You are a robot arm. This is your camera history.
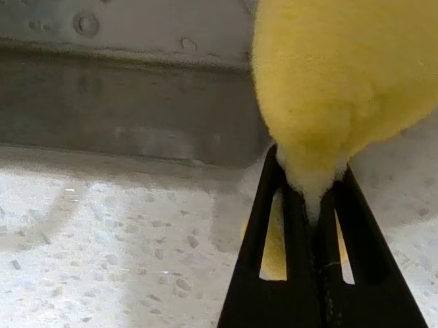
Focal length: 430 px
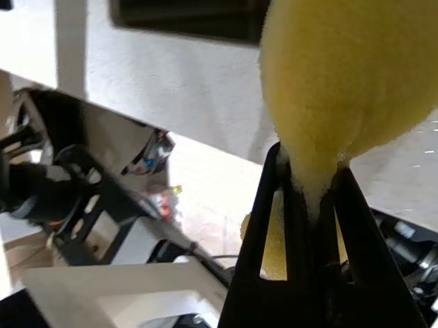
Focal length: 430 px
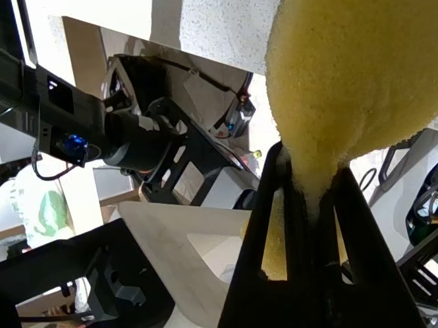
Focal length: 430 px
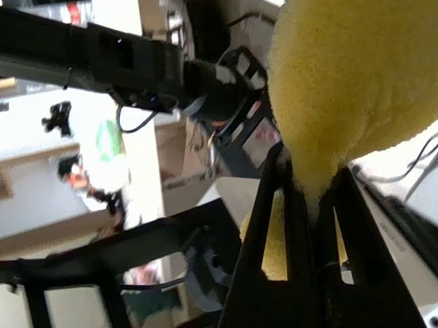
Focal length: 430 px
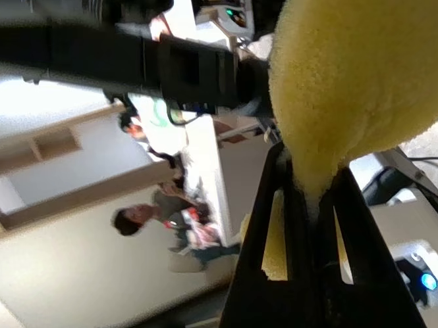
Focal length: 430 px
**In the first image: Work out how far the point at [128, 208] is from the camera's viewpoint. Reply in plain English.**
14.0 cm, roughly.

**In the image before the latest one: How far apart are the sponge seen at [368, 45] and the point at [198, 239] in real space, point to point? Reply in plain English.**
Around 22.5 cm.

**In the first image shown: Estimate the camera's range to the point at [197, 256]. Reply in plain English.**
Somewhere near 14.2 cm.

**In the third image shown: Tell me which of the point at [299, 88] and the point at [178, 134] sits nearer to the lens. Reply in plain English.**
The point at [299, 88] is closer.

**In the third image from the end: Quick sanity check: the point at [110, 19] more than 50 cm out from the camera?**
yes

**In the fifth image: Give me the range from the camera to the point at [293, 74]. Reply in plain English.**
About 9.5 cm.

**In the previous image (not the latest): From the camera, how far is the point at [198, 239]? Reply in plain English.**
It's roughly 29.8 cm from the lens.

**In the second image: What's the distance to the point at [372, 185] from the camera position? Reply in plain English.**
Close to 29.3 cm.

